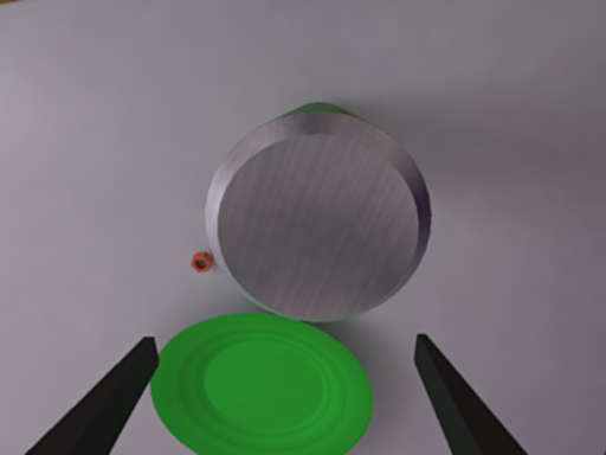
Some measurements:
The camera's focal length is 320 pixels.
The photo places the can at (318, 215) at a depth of 6.9 centimetres.
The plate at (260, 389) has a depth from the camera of 27.0 centimetres.
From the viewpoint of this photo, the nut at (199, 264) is 22.8 centimetres away.
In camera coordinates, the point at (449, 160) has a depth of 19.4 centimetres.
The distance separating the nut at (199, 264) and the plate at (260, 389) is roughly 12.5 centimetres.
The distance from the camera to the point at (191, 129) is 19.5 centimetres.
